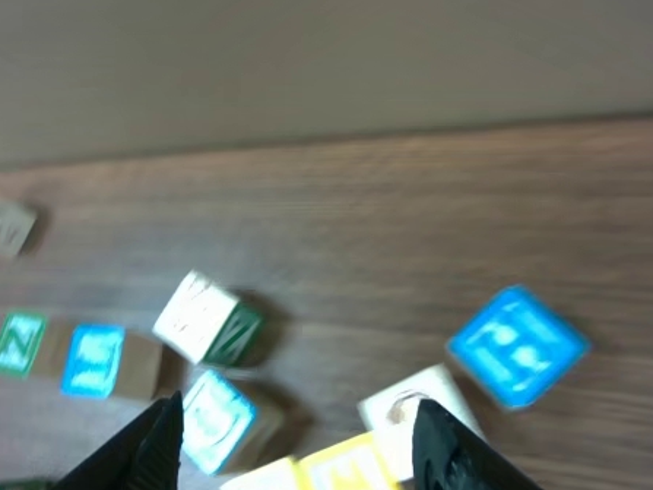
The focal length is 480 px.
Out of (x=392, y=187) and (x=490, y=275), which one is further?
(x=392, y=187)

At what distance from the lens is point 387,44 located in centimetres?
18.7

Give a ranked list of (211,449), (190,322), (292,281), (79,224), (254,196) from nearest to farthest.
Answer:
(211,449) < (190,322) < (292,281) < (254,196) < (79,224)

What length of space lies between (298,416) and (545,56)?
6.92 inches

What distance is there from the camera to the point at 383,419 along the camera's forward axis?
0.547 feet

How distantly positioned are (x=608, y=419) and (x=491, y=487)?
5.56 inches

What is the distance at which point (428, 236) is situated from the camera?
0.218 meters

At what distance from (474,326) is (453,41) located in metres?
0.107

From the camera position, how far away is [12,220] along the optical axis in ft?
0.919

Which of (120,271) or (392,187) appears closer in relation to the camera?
(392,187)

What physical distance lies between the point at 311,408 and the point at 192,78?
0.159 metres

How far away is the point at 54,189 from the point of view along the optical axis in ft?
0.990

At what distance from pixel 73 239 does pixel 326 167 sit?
16.2cm

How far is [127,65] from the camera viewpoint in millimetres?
212

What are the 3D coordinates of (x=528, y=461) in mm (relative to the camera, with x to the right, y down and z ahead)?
(74, 79, 177)

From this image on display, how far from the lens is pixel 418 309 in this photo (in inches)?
8.18

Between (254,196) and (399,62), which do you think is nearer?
(399,62)

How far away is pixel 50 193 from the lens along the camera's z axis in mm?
301

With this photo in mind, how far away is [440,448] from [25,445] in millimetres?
250

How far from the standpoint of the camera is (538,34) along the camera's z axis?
17.6 cm

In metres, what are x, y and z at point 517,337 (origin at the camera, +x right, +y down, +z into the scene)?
(0.064, 0.031, 0.164)

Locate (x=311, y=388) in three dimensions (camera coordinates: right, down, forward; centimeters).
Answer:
(-0.7, 6.3, 20.8)

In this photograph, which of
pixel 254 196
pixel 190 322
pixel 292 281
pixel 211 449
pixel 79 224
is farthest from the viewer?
pixel 79 224
